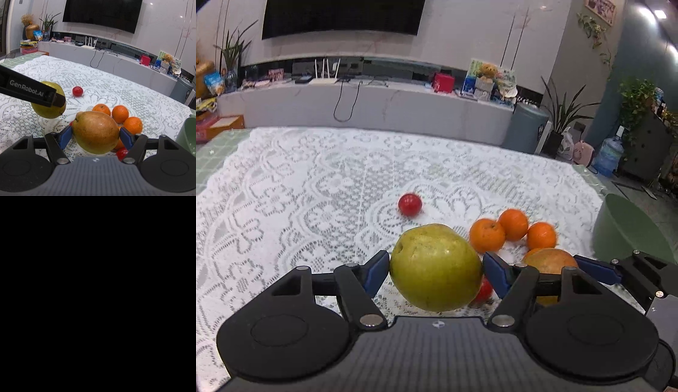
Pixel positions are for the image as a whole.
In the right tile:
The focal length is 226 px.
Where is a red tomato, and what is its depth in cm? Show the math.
Pixel: (409, 204)
Endpoints: (397, 205), (422, 205)
Size in the image = 422 - 397 = 25 px
True size ~ 3.3 cm
Depth = focal length * true size / size in the image = 226 * 3.3 / 25 = 29.8 cm
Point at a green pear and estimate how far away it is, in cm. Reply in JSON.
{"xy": [435, 266], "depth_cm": 12.5}
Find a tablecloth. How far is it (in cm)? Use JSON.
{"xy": [301, 187], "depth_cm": 29.9}
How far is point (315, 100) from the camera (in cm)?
126.9
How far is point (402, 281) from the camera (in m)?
0.130
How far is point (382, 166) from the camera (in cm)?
38.5
